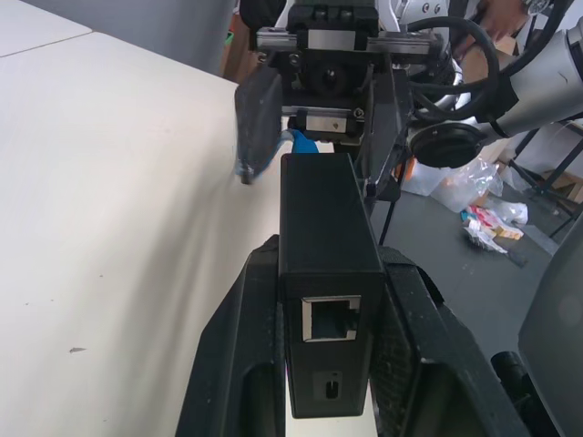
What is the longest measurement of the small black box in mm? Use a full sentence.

The overall length of the small black box works out to 68 millimeters.

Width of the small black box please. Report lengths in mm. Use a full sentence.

To fit around the small black box, the fingers should spread 20 millimeters.

